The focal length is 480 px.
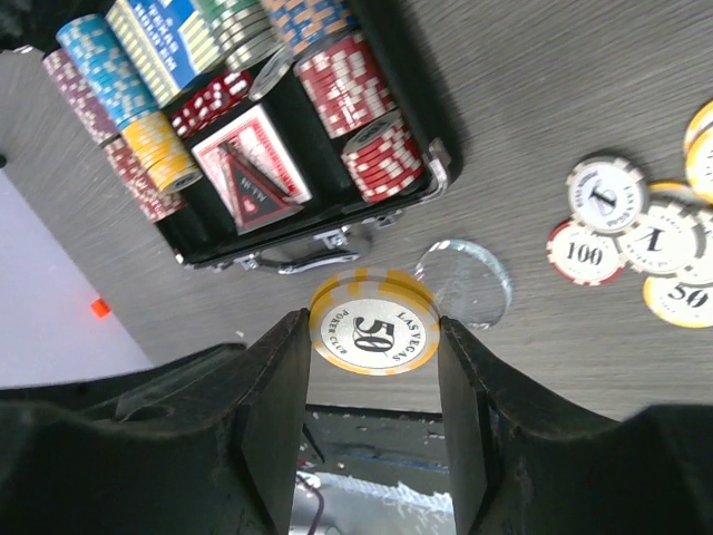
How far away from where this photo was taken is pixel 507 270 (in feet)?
0.927

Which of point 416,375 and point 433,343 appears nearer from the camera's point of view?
point 433,343

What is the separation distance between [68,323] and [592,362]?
0.760 metres

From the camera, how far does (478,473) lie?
0.282ft

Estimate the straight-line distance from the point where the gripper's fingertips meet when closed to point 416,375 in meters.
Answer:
0.257

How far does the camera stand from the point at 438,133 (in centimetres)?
23.4

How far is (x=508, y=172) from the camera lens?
249 millimetres

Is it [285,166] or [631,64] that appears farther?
[285,166]

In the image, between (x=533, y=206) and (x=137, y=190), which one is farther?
(x=137, y=190)

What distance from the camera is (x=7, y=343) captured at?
2.337 ft

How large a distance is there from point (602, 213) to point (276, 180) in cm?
19.6

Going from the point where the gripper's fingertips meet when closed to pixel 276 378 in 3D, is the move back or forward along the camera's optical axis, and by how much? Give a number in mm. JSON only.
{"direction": "back", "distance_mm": 50}

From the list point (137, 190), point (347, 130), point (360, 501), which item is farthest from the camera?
point (360, 501)

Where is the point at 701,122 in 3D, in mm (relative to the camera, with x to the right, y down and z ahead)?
(139, -58, 184)

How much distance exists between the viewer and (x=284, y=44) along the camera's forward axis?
231mm

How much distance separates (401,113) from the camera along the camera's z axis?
0.239 metres

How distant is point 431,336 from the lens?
0.142m

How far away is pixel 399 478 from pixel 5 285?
625mm

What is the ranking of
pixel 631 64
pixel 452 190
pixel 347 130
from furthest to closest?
pixel 452 190
pixel 347 130
pixel 631 64

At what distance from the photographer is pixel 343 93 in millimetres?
226

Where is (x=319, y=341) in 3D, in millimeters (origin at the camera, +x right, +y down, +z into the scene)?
(-11, 23, 151)

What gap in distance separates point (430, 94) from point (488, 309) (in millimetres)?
134

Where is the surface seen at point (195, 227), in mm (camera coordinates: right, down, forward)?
(-142, -35, 436)

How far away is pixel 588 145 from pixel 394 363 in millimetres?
145

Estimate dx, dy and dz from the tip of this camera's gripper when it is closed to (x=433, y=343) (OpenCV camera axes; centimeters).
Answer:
(1.8, 0.6, -0.5)

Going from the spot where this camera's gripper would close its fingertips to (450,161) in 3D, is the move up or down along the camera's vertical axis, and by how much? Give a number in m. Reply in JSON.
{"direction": "up", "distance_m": 0.070}

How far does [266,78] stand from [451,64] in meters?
0.098
